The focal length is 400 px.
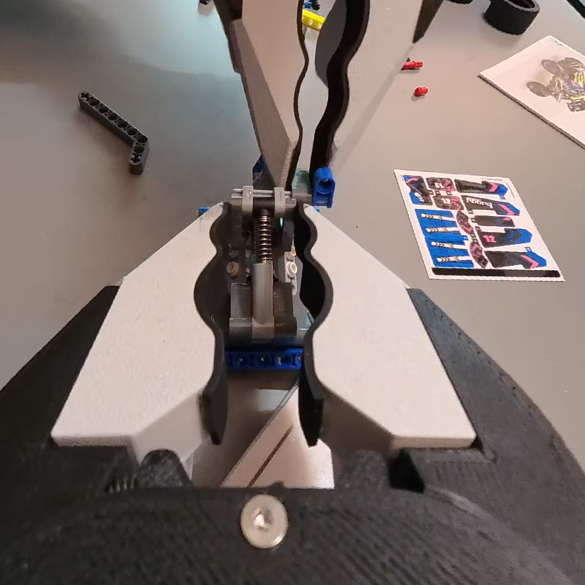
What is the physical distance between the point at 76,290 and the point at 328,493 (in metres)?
0.154

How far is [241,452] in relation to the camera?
0.161m

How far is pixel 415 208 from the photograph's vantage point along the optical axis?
24.2 cm

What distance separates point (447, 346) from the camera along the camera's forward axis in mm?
83

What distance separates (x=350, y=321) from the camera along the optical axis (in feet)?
0.284

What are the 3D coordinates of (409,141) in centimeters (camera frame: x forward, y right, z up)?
(27.0, 7.9, 10.6)

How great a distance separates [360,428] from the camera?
2.77 inches

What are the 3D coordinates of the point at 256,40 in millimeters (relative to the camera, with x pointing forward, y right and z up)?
(119, -12, 82)

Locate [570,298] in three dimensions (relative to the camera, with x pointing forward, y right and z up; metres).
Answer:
(0.236, 0.153, -0.001)

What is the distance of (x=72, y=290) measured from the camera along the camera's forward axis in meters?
0.170

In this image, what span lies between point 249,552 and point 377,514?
1.6 centimetres

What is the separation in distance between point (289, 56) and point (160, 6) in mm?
237

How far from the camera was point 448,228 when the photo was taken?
0.787ft

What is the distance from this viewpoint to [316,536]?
5.3cm

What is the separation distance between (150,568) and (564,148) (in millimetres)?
367

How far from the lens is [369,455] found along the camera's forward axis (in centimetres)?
6.5
